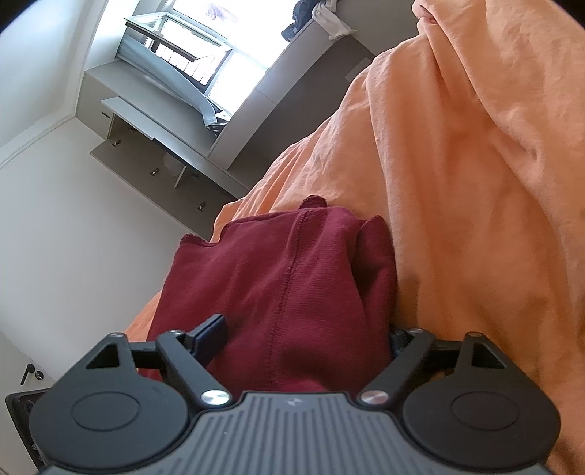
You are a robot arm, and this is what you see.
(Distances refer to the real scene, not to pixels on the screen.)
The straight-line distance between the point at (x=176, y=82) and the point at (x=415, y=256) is 2.6 m.
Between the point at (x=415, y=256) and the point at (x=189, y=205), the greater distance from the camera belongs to the point at (x=189, y=205).
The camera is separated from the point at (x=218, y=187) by 1.9 m.
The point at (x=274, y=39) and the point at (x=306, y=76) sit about 0.5 m from each other.
